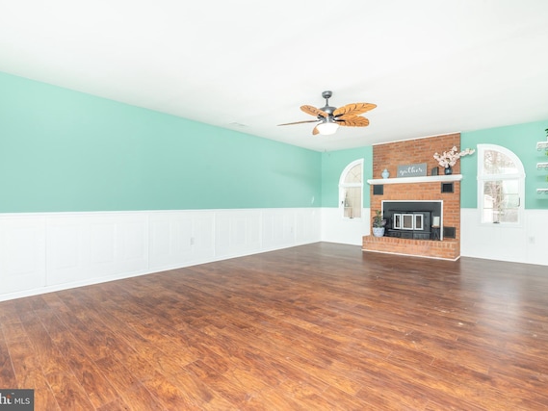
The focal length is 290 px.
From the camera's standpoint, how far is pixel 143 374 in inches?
73.1

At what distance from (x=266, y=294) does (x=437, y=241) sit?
13.2 ft

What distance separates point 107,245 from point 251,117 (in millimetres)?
2999

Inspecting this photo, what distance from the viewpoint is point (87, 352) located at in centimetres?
213

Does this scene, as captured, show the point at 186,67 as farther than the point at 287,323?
Yes

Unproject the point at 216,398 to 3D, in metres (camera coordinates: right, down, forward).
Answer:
(-0.32, 1.08, 1.64)

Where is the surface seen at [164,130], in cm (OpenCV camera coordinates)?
(-180, -123, 478)

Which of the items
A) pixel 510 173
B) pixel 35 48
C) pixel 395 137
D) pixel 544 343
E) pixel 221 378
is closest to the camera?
pixel 221 378

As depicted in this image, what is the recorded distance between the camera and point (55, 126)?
12.1ft

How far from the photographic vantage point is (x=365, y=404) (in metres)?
1.57

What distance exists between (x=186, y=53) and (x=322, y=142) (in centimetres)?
458

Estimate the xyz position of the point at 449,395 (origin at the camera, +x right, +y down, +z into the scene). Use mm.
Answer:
(991, 1072, 1637)

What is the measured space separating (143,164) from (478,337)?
459 centimetres

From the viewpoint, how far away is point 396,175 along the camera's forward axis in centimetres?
667

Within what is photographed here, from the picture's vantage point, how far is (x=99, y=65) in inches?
123

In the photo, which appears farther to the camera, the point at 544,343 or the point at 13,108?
the point at 13,108

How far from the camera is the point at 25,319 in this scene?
2.77 metres

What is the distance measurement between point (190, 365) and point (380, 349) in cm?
137

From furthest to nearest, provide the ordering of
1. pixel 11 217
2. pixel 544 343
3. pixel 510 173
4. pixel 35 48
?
pixel 510 173 → pixel 11 217 → pixel 35 48 → pixel 544 343

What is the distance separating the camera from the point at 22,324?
264cm

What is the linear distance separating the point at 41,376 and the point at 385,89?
424 centimetres

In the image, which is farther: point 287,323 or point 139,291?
point 139,291

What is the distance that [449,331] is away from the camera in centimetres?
244
